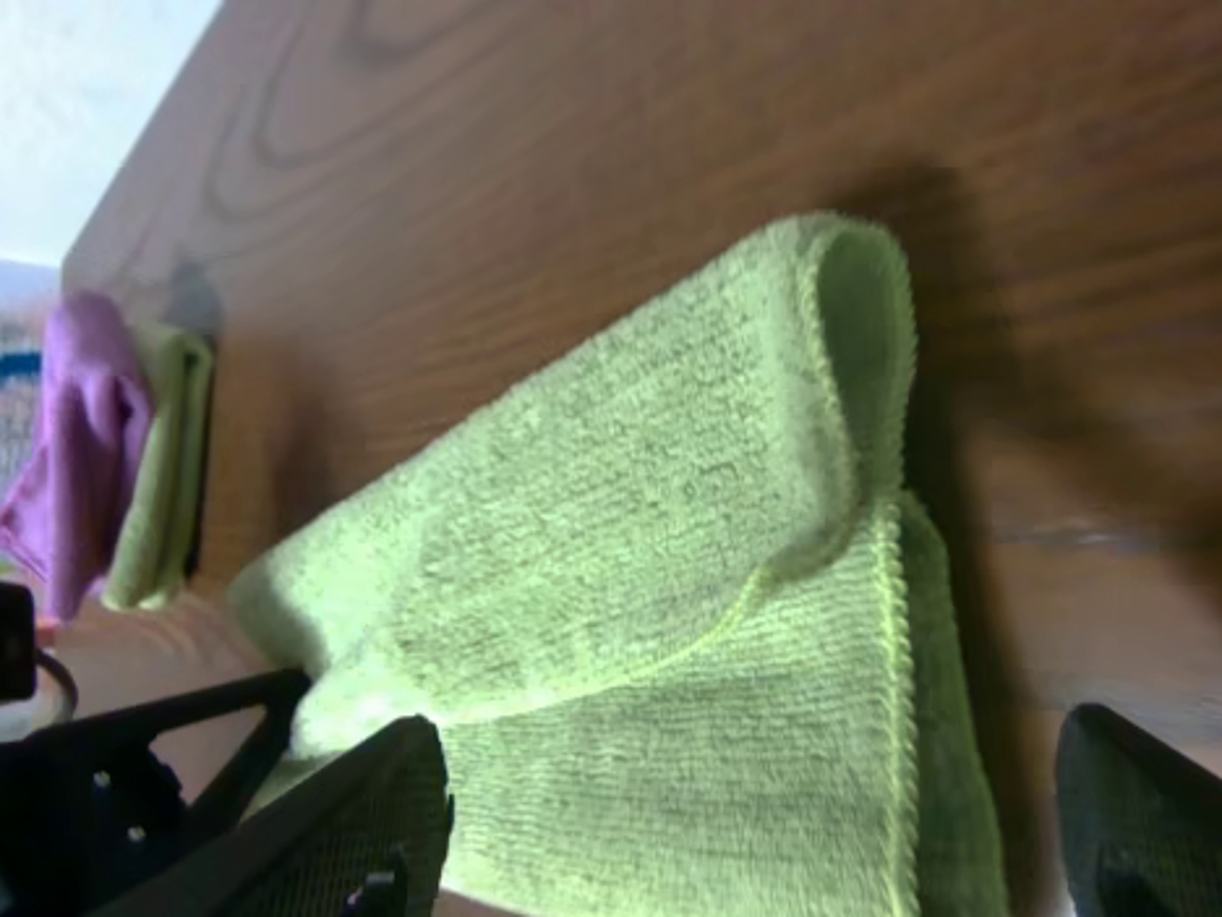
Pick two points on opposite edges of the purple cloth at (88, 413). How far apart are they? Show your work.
True size ≈ 15.0 cm
Edge pixels: (41, 579), (117, 313)
Size in the image = √((117 − 41)² + (579 − 313)²) = 277 px
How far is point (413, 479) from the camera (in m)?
0.23
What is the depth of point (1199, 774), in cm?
7.4
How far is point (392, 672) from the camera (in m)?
0.23
